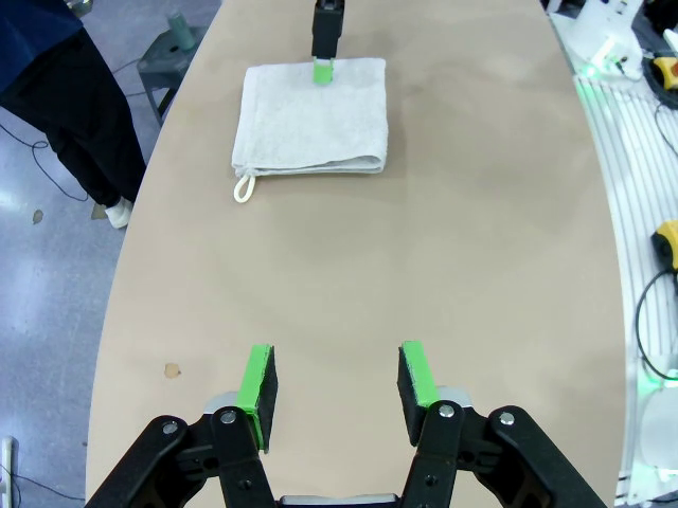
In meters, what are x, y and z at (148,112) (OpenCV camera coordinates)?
(-0.933, -0.736, 1.646)

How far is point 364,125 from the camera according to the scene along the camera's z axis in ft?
1.444

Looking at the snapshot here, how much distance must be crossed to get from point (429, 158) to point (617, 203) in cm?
41.0

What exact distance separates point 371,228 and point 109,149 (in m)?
0.962

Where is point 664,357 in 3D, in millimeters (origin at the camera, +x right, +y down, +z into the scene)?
(539, 158, 452)

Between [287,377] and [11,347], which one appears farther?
[11,347]

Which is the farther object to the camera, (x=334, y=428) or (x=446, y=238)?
(x=446, y=238)

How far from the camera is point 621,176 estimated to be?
571mm

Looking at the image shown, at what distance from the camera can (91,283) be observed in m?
1.357

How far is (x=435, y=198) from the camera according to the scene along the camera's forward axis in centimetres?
41.4

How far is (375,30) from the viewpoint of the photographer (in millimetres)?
515

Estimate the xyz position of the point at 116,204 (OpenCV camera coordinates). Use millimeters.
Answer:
(-861, -220, 1315)

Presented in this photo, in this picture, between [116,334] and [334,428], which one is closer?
[334,428]

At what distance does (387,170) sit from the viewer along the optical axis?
0.428 metres

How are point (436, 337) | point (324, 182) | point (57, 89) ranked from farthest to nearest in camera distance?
point (57, 89) → point (324, 182) → point (436, 337)

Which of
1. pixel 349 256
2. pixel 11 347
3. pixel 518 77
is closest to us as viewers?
pixel 349 256

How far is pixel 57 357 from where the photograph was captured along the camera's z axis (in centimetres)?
125.6

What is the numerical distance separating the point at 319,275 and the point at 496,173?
24.1 cm

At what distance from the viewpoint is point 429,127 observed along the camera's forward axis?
447 millimetres

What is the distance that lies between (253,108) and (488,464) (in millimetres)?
465

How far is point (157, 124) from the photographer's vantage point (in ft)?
5.295

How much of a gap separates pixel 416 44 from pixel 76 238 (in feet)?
5.224

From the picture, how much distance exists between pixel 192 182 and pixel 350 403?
1.019ft
